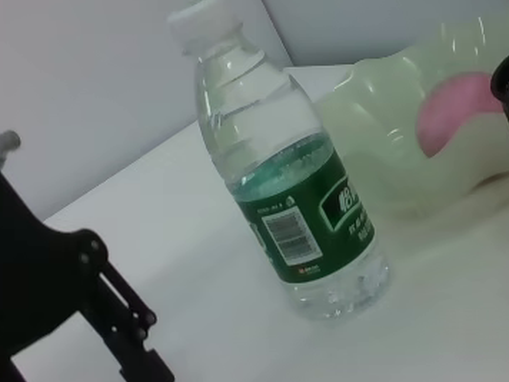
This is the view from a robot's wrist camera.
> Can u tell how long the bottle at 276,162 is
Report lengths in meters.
0.179 m
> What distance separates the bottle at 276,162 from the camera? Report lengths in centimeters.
42.6 cm
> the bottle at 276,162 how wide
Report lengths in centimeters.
5.8 cm
